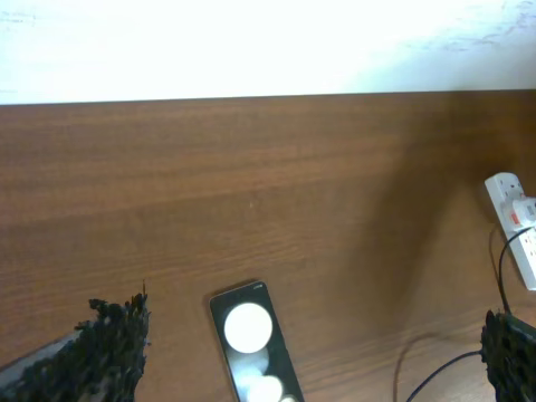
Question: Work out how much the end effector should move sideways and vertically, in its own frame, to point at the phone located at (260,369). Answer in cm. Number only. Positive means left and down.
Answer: [7.2, 28.8]

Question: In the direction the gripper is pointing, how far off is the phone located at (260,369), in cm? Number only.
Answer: 22.2

